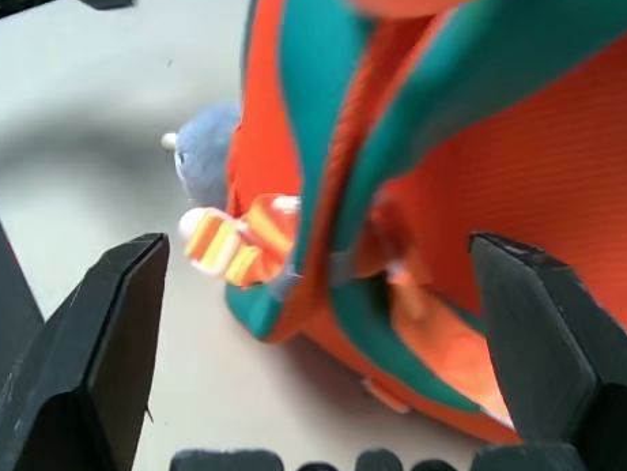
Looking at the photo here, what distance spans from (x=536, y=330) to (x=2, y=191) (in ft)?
1.452

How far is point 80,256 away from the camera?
14.56 inches

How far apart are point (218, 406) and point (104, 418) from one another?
0.694 ft

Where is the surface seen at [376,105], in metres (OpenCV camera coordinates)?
(0.016, -0.034, 0.139)

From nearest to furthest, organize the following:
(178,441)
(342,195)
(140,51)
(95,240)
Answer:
(342,195) < (178,441) < (95,240) < (140,51)

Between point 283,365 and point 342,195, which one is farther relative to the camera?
point 283,365

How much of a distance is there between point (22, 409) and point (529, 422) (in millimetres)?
85

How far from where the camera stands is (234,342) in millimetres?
318

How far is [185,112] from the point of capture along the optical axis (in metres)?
0.496

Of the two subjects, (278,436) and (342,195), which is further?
(278,436)

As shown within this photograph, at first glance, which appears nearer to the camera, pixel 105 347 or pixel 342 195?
pixel 105 347

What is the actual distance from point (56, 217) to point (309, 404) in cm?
24.8

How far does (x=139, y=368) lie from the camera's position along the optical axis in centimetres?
11.0

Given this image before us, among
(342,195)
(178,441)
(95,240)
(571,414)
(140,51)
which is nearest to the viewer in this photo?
(571,414)

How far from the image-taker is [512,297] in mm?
107

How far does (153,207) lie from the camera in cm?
40.4

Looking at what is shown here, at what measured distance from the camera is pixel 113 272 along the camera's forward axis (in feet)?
0.348

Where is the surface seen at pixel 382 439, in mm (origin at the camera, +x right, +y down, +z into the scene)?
(35, 102, 276)

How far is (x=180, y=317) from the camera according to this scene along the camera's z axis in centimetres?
33.2

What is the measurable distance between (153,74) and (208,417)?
39.0 centimetres

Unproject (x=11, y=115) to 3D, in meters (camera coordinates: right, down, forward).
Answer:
(-0.297, -0.118, 0.503)

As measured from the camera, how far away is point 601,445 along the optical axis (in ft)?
0.271
